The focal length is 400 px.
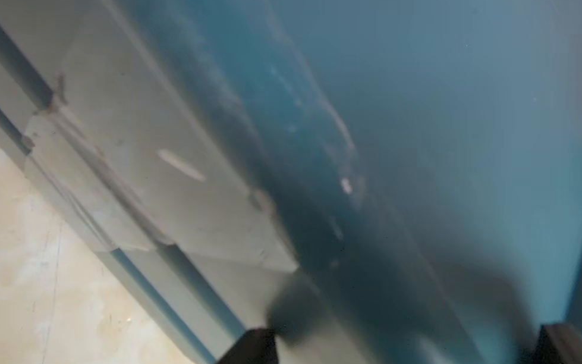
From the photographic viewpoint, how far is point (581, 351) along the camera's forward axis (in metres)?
0.07

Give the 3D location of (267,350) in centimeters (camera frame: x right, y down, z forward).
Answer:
(-0.4, 3.3, 9.5)

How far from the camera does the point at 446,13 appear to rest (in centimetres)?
8.8

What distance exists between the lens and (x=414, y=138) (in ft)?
0.26

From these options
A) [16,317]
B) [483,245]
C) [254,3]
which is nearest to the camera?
[254,3]

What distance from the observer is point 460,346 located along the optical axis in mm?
69

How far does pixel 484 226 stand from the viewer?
92 mm

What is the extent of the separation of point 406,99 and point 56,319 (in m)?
0.23

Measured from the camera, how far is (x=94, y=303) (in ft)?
0.83

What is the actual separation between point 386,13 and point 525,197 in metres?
0.07

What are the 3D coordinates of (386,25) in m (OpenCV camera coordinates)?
(0.019, -0.029, 0.075)

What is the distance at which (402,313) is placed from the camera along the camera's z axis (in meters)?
0.07

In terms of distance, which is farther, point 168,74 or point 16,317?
point 16,317

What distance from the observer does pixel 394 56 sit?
0.249 feet

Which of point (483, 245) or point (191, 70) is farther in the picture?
point (483, 245)

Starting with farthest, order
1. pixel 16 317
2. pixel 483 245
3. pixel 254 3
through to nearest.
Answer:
pixel 16 317
pixel 483 245
pixel 254 3

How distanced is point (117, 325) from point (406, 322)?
223 millimetres

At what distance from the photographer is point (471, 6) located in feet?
0.31

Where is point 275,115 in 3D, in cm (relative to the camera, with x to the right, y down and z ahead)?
(-0.2, -0.9, 5.8)

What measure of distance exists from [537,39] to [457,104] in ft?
0.20

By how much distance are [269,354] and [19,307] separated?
186mm

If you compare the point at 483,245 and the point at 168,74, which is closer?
the point at 168,74

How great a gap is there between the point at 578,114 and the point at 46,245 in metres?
0.26
